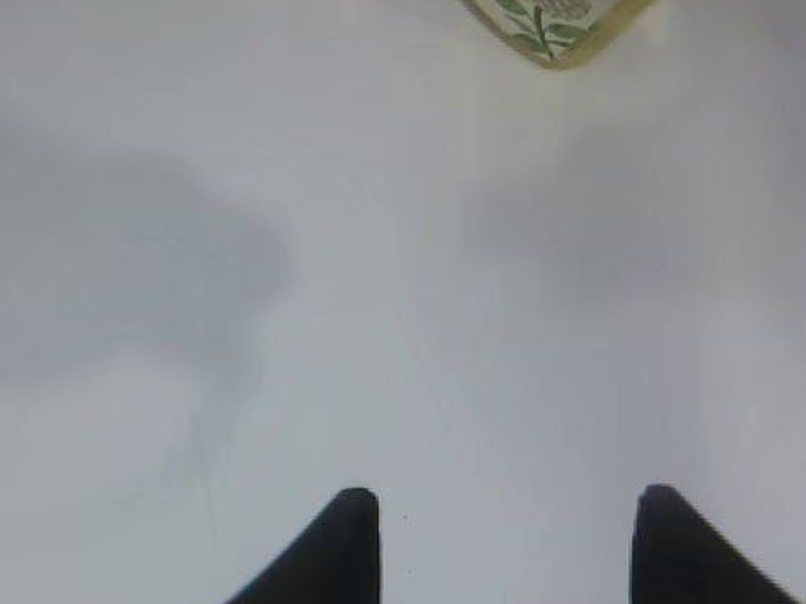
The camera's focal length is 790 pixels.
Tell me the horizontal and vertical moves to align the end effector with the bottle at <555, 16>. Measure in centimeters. right: 1.4 centimeters; up: 7.6 centimeters
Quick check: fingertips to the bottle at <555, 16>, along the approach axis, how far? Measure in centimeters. 13.9 centimeters
